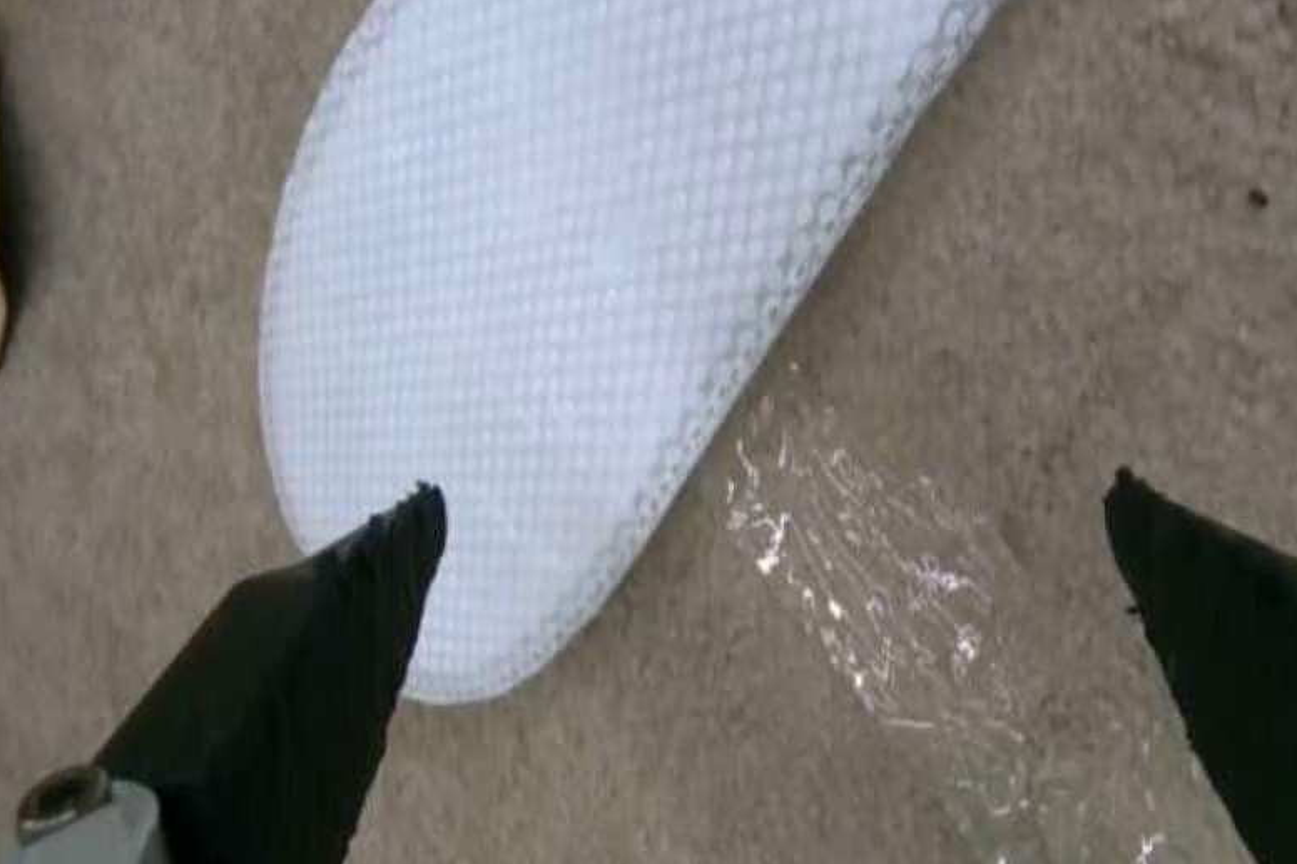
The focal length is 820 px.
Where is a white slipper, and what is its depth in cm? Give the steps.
Position in the image: (614, 234)
Edges: (345, 42), (780, 334)
Size in the image = √((780 − 345)² + (334 − 42)²) = 524 px
Physical size ≈ 12.1 cm
Distance from the camera = focal length × physical size ÷ size in the image = 820 × 12.1 ÷ 524 = 18.9 cm
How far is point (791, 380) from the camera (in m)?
0.168
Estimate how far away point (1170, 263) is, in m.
0.137
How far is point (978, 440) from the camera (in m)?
0.153
